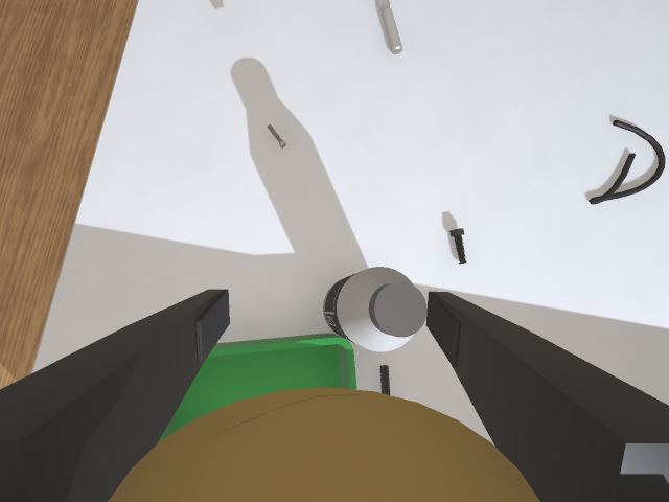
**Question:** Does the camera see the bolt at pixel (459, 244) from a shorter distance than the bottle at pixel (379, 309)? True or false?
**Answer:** false

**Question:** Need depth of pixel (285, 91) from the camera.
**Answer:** 35.1 centimeters

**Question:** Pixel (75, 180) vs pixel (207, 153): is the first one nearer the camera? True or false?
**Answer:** false

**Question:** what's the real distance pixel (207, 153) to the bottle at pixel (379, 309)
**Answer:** 22.4 centimeters

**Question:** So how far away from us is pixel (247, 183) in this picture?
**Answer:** 33.3 centimeters

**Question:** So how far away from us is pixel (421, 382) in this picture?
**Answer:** 33.1 centimeters

